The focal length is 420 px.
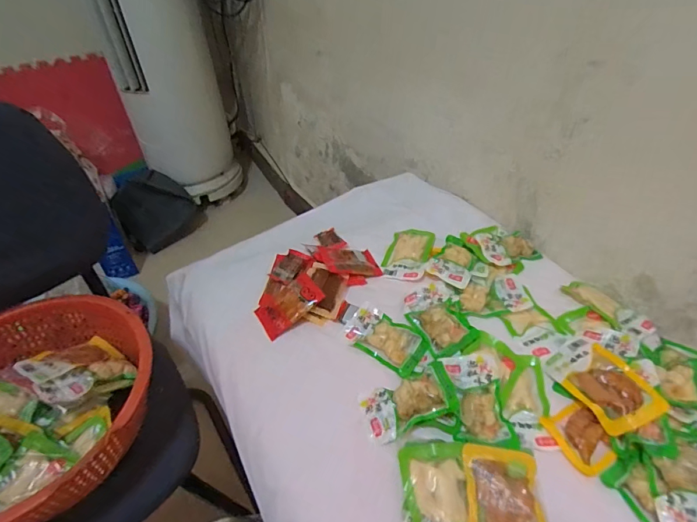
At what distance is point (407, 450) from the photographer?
0.485 meters

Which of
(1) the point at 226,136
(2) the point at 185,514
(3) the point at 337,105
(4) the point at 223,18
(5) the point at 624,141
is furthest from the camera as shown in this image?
(1) the point at 226,136

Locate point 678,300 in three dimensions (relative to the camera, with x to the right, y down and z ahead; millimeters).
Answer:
(495, 59, 626)

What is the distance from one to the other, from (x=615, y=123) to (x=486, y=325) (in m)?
0.352

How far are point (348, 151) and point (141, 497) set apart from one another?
999mm

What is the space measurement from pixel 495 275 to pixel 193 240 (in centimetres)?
129.0

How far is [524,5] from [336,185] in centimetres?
83.4

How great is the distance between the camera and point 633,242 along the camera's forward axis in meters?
0.657

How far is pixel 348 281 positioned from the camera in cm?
72.2

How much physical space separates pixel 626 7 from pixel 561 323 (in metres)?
0.442

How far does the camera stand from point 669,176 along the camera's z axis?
1.919 feet

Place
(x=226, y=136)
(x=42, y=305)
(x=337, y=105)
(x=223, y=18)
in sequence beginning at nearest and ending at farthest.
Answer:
(x=42, y=305), (x=337, y=105), (x=223, y=18), (x=226, y=136)

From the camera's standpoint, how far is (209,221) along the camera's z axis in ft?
5.733

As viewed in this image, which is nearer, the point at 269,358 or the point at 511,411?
the point at 511,411

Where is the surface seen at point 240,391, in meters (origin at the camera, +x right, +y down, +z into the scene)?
(-0.153, 0.186, 0.594)

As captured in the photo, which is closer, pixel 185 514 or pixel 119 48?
pixel 185 514

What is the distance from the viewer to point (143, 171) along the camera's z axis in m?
1.648

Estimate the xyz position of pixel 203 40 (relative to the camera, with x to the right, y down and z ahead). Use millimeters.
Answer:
(-535, -811, 1536)

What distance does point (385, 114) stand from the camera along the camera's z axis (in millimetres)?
1059

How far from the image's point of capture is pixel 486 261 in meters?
0.752

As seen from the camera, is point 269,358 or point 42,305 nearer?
point 269,358

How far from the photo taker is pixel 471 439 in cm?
50.8

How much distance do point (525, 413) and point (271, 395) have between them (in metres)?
0.342
